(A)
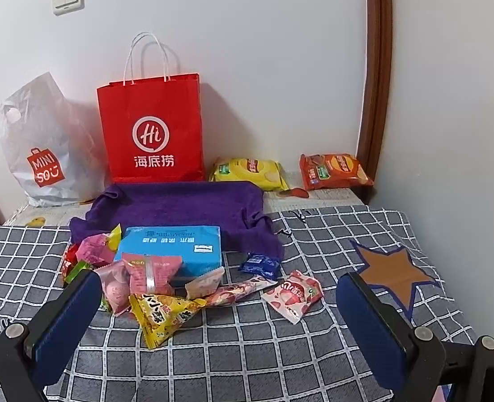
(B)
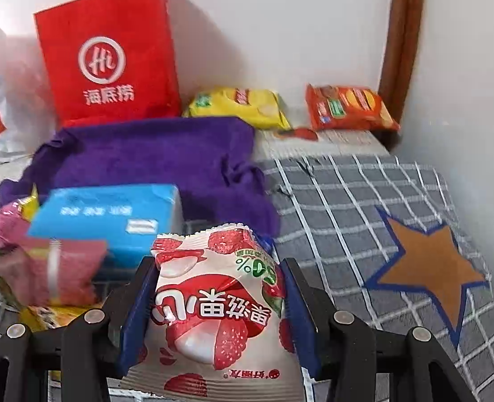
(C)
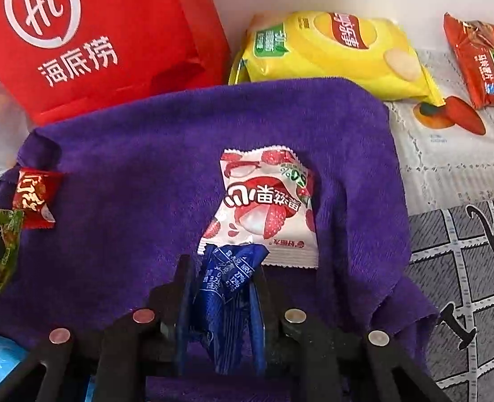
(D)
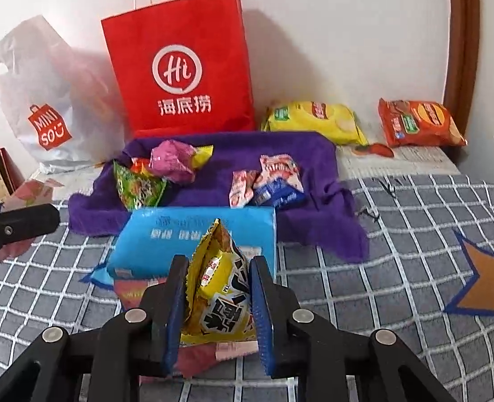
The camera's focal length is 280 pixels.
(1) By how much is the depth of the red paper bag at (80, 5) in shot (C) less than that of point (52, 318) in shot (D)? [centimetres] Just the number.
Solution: 9.7
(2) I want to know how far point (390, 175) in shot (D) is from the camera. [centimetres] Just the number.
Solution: 39.9
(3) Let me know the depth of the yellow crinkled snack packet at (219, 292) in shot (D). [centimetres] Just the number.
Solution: 10.4
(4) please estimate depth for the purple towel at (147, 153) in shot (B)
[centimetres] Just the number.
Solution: 41.6
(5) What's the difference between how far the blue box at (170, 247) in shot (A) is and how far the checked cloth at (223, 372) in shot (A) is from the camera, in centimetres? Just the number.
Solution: 11.3
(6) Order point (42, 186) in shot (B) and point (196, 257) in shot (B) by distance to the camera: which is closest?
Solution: point (196, 257) in shot (B)
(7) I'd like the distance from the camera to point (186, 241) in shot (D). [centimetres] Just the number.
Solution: 24.6
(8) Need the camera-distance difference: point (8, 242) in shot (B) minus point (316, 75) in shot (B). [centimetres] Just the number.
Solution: -35.0
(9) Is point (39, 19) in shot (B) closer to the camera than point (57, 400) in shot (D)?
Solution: No.
